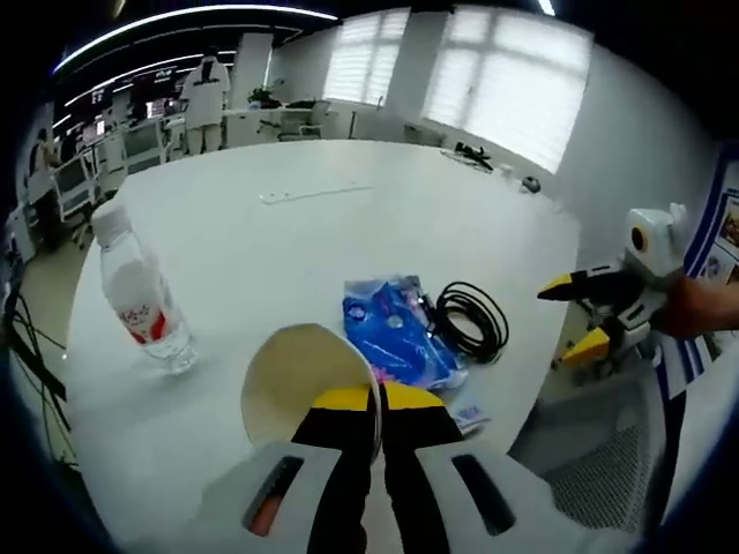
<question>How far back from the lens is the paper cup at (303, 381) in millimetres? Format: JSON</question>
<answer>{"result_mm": 106}</answer>
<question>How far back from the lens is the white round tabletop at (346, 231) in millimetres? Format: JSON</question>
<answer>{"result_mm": 437}</answer>
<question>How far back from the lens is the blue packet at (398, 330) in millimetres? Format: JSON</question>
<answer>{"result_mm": 251}</answer>
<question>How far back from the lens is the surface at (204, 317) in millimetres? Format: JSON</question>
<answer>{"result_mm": 238}</answer>
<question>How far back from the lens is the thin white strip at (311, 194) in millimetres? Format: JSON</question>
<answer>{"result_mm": 530}</answer>
